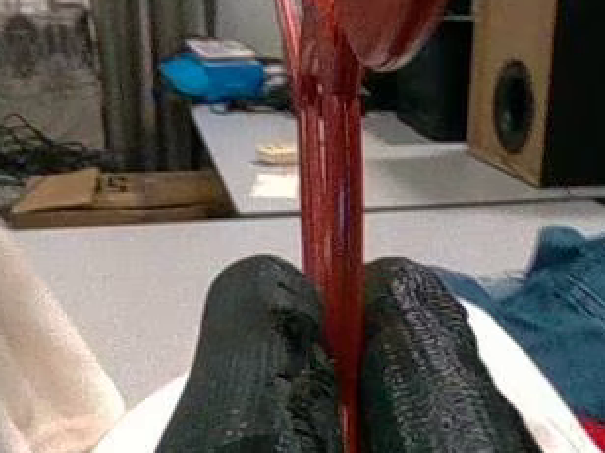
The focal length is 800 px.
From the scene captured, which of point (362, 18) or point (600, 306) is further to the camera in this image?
point (600, 306)

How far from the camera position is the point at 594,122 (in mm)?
955

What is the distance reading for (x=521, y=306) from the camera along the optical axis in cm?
50.2

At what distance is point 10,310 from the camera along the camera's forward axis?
235mm

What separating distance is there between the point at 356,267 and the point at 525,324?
1.289 feet

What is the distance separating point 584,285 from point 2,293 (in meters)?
0.350

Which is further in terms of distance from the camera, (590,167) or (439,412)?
(590,167)

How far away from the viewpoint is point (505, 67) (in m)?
1.071

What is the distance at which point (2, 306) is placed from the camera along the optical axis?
23.2cm

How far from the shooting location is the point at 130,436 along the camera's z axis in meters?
0.256

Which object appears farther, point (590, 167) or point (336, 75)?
point (590, 167)

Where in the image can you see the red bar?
(330, 146)

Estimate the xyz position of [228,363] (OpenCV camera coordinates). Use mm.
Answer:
(-7, 12, 70)

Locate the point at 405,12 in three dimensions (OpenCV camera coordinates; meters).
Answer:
(0.008, -0.017, 0.064)

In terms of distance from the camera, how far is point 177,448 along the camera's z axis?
0.063 meters

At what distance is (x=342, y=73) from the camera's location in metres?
0.088

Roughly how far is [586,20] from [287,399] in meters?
0.943
